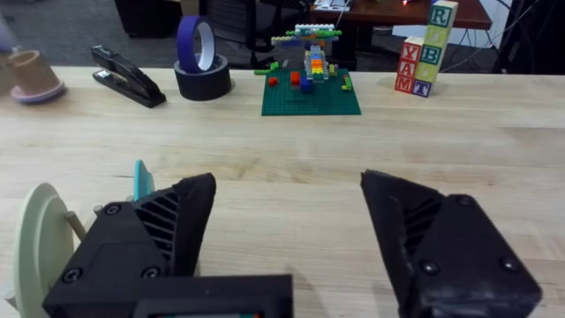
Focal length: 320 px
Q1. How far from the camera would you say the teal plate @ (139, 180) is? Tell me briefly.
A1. Roughly 24.1 centimeters.

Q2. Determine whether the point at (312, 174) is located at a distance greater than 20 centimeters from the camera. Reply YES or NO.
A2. YES

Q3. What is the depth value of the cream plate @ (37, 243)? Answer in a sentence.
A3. I'd estimate 21.8 centimeters.

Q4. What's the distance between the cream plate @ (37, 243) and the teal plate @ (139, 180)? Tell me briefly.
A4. Estimated: 7.5 centimeters.

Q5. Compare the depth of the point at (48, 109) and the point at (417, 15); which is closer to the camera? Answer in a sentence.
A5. The point at (48, 109) is nearer the lens.

